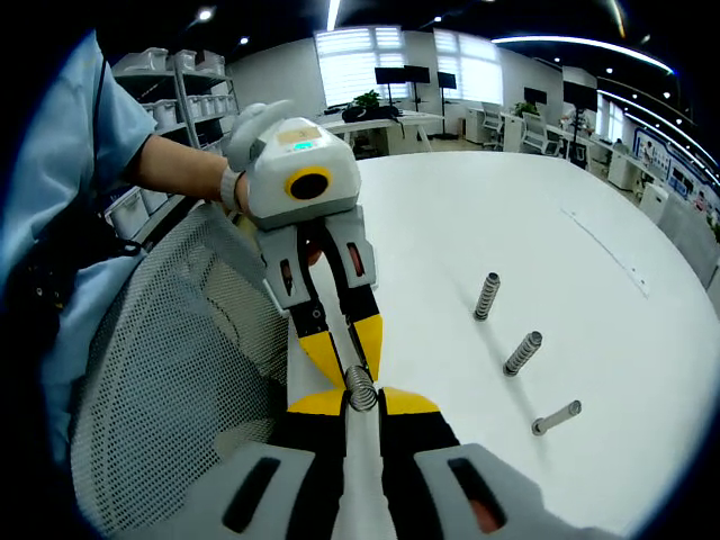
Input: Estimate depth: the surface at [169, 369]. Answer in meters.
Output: 0.149 meters
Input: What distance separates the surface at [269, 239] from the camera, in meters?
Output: 0.164 meters
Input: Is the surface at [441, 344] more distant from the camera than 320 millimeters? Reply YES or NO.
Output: NO
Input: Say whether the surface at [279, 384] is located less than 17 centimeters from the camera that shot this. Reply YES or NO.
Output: NO
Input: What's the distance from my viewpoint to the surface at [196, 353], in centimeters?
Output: 18.7 centimeters
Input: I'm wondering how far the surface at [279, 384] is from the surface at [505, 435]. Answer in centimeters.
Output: 24.7 centimeters
